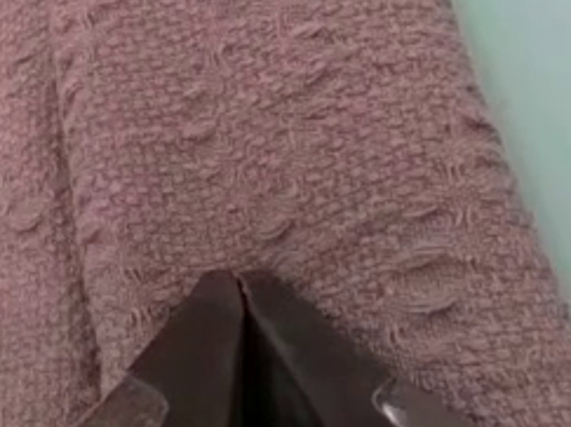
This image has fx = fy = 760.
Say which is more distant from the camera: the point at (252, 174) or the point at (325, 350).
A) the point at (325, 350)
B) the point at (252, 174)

B)

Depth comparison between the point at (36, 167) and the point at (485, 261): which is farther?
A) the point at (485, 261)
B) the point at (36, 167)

B)

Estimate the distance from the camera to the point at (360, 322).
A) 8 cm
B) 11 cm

B)

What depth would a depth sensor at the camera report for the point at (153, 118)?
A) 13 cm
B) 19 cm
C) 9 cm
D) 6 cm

A)

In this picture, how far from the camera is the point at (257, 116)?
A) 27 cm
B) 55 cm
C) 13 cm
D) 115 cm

C)

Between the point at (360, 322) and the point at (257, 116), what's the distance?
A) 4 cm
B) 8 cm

A)

